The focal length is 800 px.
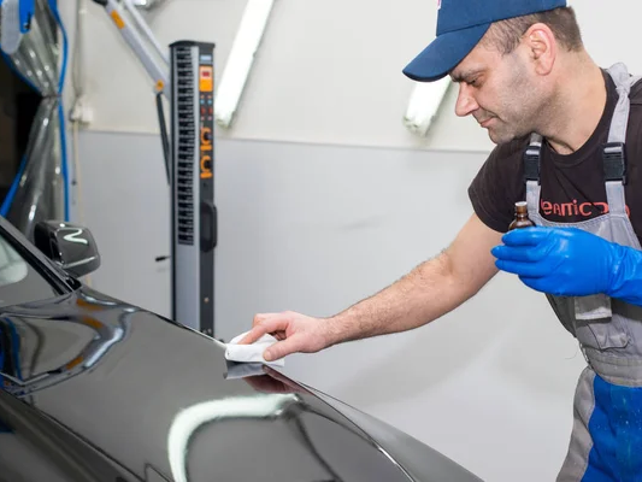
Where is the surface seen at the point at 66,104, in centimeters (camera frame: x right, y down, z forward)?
(-161, -86, 507)

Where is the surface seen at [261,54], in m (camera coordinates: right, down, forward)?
(-0.27, -0.86, 3.71)

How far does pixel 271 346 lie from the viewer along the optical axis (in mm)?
1712

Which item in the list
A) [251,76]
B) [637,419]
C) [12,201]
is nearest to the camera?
[637,419]

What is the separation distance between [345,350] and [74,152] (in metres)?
2.50

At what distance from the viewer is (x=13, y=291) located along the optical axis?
1.80m

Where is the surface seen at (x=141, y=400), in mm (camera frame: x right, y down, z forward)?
(-312, 277, 1394)

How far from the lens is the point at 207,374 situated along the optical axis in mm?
1545

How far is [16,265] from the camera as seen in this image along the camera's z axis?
1875 millimetres

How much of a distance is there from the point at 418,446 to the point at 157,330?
0.61 meters

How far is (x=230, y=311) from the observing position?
4098 millimetres

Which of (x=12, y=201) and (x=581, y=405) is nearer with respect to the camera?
(x=581, y=405)

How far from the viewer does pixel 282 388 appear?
1558 millimetres

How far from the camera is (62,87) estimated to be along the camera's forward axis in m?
4.97

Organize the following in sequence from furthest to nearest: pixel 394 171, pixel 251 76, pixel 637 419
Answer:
pixel 251 76 > pixel 394 171 > pixel 637 419

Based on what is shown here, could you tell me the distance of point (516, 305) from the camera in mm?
2862

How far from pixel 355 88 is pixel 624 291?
207 centimetres

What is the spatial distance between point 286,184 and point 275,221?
0.20 metres

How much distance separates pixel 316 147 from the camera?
3.51 meters

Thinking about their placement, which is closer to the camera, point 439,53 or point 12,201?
point 439,53

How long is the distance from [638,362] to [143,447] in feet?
3.09

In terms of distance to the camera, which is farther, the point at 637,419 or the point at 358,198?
the point at 358,198

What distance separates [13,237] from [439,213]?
1635mm
